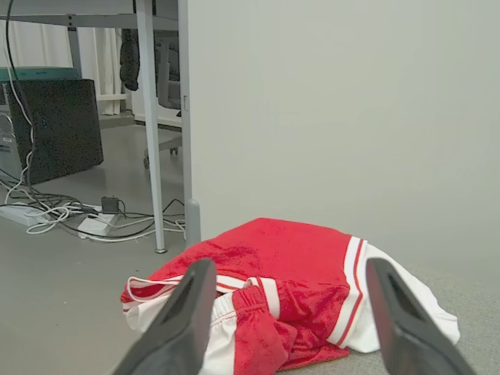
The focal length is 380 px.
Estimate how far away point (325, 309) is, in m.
0.292
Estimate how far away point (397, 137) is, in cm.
74.0
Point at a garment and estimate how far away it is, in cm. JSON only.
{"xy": [284, 303], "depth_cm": 28.4}
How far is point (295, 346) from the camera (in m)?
0.288
